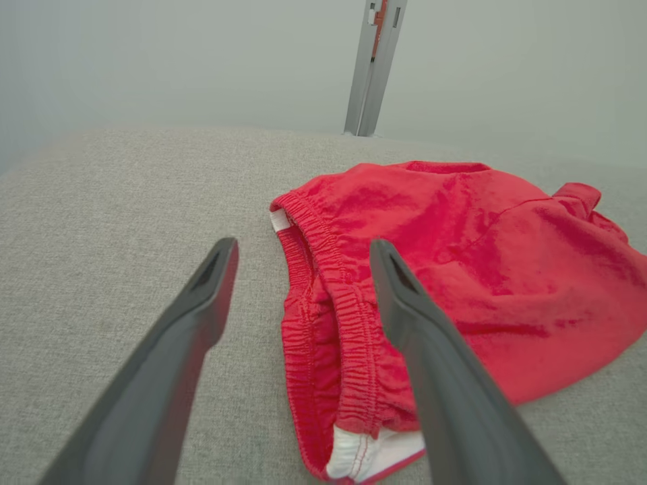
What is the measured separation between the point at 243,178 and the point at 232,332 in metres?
0.18

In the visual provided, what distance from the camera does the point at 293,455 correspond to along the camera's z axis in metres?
0.17

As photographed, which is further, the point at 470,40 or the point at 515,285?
the point at 470,40

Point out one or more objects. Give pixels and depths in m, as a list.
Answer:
- elastic waistband (335, 297): 0.189 m

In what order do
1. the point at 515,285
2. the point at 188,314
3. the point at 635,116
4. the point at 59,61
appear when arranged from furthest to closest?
the point at 635,116, the point at 59,61, the point at 515,285, the point at 188,314

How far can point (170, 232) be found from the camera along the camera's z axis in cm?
25.7

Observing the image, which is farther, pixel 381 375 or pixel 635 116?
pixel 635 116

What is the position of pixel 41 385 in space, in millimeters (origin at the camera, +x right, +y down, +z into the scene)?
(-157, 81, 166)

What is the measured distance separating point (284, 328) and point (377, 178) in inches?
5.49

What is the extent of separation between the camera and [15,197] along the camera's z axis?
0.914 feet

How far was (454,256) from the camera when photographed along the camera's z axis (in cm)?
25.4

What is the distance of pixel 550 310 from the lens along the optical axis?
21.1cm

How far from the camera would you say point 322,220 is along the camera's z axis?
0.779 ft

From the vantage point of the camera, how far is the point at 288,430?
0.574 feet

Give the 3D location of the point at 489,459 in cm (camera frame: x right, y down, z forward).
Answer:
(2.7, 3.5, 5.5)

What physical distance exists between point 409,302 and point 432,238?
18.9cm

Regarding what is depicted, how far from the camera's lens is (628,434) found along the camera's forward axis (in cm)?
20.0

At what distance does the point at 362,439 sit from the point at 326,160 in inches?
11.57
